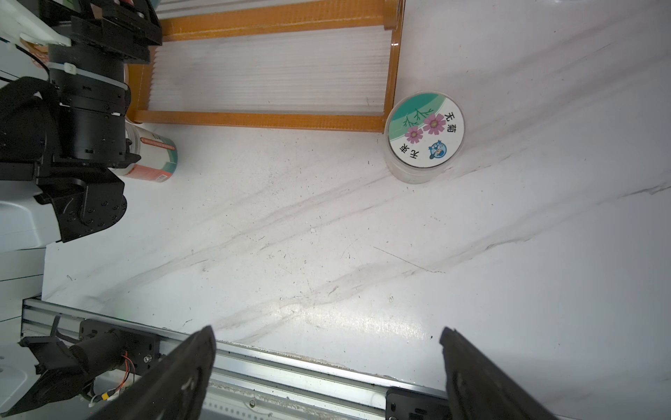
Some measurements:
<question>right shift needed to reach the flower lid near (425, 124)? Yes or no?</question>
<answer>yes</answer>
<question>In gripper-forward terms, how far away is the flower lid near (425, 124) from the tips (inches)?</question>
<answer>8.0 inches</answer>
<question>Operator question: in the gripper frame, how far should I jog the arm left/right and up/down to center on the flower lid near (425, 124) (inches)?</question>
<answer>4.1 inches to the right, 2.0 inches up</answer>
